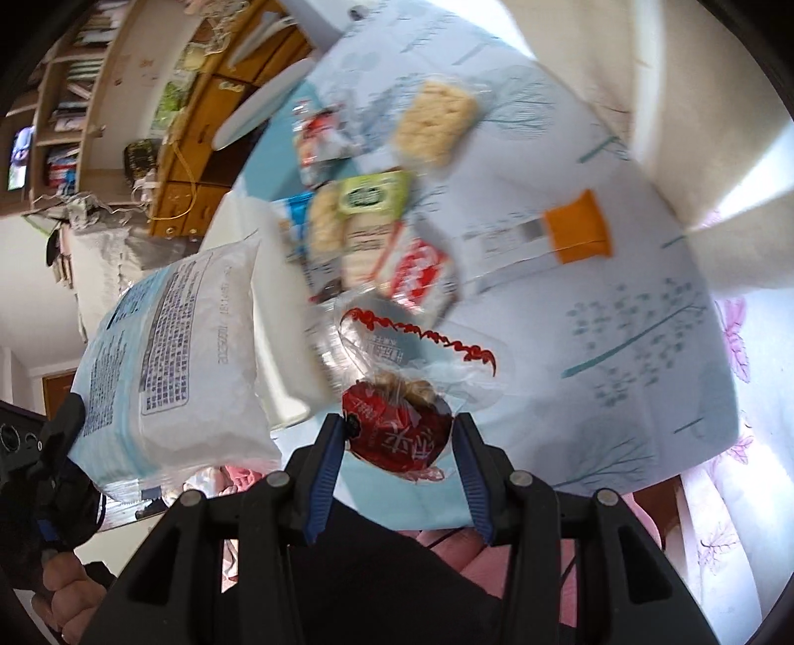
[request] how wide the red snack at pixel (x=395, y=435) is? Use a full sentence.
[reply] To grasp the red snack at pixel (x=395, y=435), the gripper must open about 0.040 metres.
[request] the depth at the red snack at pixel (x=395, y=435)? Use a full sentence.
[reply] Measured from the camera, the red snack at pixel (x=395, y=435) is 0.109 metres away.
